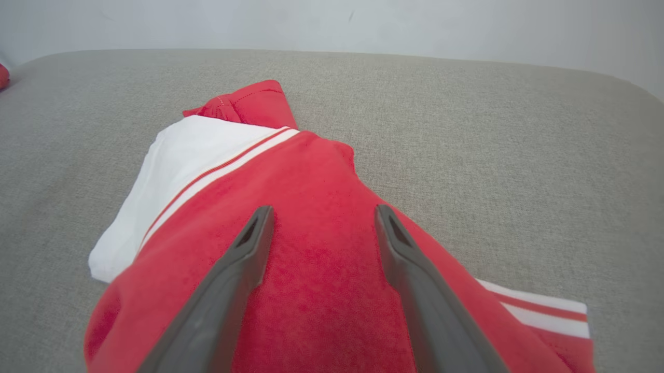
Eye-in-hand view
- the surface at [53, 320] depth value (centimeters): 14.4
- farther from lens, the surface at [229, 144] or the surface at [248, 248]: surface at [229, 144]
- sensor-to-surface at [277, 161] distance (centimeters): 13.8
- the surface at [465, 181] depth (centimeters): 18.2
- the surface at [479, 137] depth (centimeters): 21.1
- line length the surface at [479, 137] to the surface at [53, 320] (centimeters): 32.5
